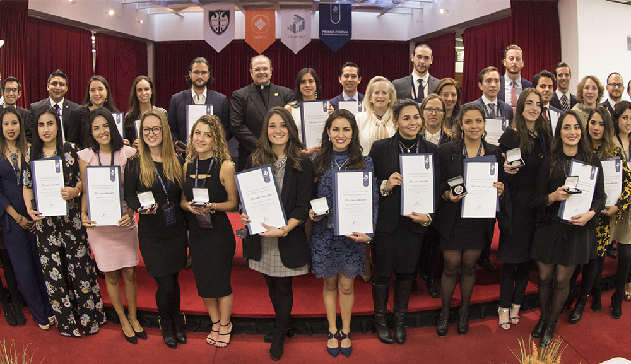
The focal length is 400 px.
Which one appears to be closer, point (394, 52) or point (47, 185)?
point (47, 185)

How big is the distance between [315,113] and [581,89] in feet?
9.79

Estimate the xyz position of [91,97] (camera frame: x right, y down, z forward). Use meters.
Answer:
(-1.91, -0.72, 3.45)

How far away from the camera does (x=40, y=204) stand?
103 inches

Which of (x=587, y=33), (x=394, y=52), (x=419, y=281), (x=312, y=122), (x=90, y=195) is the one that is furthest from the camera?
(x=394, y=52)

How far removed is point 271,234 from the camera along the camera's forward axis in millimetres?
2346

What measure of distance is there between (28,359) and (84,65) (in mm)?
7678

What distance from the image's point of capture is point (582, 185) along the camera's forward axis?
8.52 feet

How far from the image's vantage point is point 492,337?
2.93 metres

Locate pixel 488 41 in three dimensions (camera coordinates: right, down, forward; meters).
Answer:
(3.31, -2.68, 7.73)

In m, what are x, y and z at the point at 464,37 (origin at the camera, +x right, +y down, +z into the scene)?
(3.08, -2.99, 8.35)

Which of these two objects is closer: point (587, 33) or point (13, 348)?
point (13, 348)

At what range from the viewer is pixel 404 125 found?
8.42 feet

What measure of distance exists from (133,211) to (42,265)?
83 cm

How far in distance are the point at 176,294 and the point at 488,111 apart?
9.71 feet

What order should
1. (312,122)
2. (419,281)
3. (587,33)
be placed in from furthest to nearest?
(587,33)
(419,281)
(312,122)

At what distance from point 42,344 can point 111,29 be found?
7.80 m

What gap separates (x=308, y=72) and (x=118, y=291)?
7.23 feet

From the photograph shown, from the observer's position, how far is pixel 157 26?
410 inches

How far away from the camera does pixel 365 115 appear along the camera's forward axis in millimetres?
3096

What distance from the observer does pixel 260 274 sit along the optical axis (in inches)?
142

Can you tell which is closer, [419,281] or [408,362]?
[408,362]

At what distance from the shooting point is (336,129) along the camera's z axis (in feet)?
8.05
